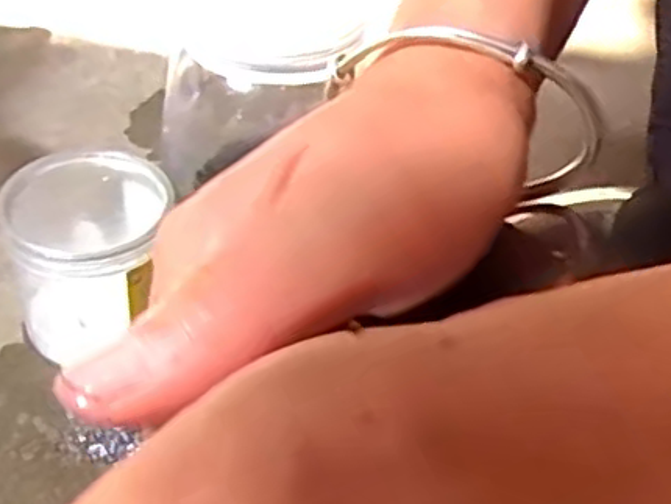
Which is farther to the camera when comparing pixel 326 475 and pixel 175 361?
pixel 175 361

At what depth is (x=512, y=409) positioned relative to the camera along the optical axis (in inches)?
3.27

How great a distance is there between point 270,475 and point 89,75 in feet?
2.130

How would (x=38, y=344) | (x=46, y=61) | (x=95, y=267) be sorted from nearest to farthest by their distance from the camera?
(x=95, y=267), (x=38, y=344), (x=46, y=61)

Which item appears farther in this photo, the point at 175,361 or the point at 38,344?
the point at 38,344

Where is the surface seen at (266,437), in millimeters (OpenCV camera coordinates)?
(-7, 18, 86)

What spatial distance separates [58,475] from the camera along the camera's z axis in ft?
1.371

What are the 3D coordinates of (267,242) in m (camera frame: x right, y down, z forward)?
(-0.011, -0.002, 0.150)

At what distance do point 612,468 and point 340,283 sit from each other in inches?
2.91

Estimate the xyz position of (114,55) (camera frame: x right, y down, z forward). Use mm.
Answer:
(-173, -154, 695)

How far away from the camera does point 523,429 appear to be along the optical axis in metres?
0.082

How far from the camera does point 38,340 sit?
1.546ft

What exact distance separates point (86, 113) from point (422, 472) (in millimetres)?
609

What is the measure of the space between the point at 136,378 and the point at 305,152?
0.167 feet

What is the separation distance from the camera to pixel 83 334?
1.507 feet

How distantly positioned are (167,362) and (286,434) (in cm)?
5.8

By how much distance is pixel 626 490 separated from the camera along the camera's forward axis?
0.258ft

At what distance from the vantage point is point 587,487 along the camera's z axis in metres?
0.079

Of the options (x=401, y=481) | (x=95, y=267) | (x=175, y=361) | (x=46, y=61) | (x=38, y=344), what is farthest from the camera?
(x=46, y=61)

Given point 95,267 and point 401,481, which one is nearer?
point 401,481

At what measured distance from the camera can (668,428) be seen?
81 millimetres

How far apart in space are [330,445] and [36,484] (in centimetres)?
36.8

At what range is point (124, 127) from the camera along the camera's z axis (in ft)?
2.091
